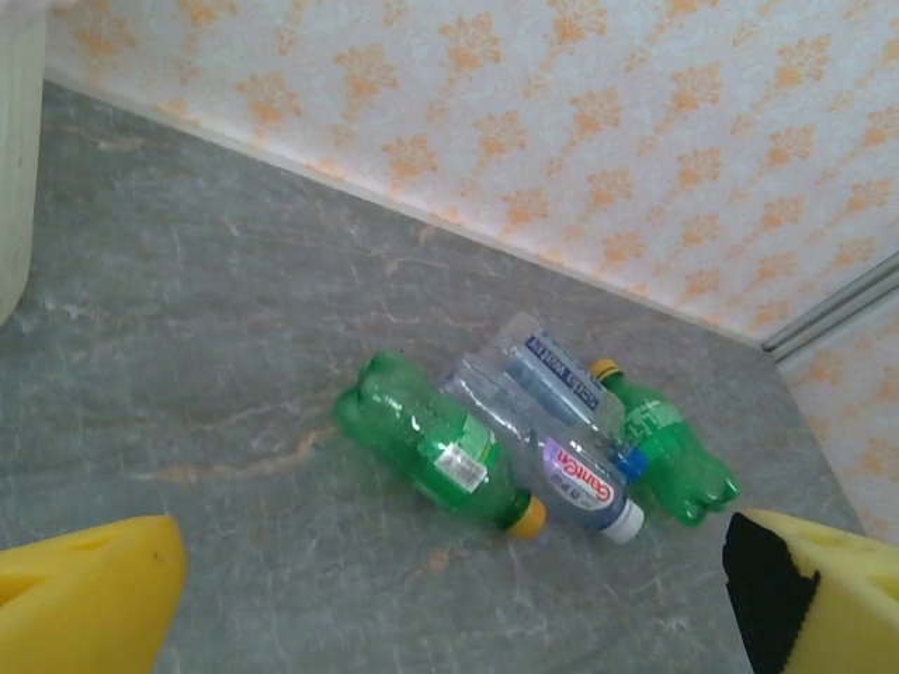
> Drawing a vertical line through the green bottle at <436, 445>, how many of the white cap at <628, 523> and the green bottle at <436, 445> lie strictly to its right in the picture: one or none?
one
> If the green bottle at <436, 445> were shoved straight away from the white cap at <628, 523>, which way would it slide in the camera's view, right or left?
left
